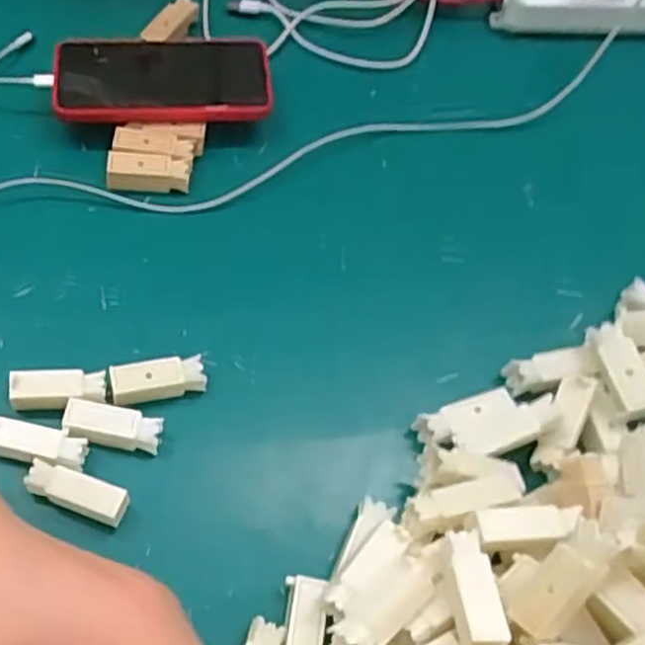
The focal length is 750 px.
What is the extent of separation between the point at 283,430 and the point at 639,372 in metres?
0.22

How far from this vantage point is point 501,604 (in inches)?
15.48

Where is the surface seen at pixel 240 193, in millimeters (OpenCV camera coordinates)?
(-67, -94, 582)

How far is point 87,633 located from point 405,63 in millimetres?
629

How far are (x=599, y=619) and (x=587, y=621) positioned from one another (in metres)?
0.01

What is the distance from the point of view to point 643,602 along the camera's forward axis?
1.291ft

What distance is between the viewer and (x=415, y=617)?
15.90 inches

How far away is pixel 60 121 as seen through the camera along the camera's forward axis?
23.23 inches

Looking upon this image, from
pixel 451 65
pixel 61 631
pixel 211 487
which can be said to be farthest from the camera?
pixel 451 65

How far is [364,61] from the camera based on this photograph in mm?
695

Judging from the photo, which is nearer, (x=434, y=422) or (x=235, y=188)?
(x=434, y=422)

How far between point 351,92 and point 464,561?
401 millimetres

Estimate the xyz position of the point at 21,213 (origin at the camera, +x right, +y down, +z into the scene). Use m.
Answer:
(-0.227, -0.082, 0.543)

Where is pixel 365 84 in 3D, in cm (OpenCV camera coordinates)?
(2.6, -19.0, 67.6)

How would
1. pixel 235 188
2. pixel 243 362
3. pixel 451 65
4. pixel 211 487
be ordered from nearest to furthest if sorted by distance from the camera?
pixel 211 487 → pixel 243 362 → pixel 235 188 → pixel 451 65

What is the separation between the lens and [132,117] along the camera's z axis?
0.58 m

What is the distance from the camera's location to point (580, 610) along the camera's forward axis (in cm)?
40.4

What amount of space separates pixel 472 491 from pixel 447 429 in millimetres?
52

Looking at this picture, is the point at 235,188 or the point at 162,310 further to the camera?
the point at 235,188

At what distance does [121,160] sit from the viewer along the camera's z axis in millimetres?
564

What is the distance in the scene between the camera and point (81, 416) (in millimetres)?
449

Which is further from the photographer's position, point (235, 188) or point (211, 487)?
point (235, 188)

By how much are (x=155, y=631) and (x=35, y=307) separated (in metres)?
0.39
